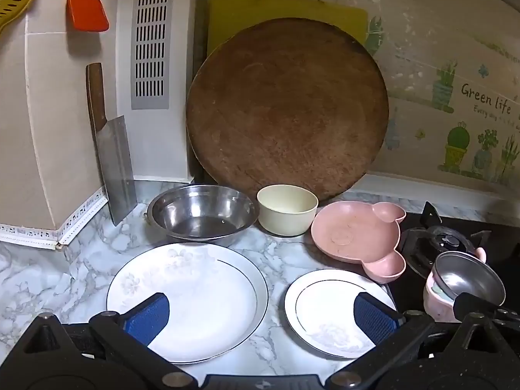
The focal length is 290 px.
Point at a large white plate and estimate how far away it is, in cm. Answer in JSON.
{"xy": [188, 301], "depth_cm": 37.5}
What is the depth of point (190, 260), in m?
0.422
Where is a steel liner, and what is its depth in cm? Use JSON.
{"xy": [461, 283], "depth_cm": 36.6}
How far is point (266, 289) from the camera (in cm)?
36.9
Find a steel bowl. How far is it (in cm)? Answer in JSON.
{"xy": [202, 214], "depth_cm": 55.2}
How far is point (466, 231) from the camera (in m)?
0.587
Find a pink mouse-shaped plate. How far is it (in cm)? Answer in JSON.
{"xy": [358, 239], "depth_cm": 52.1}
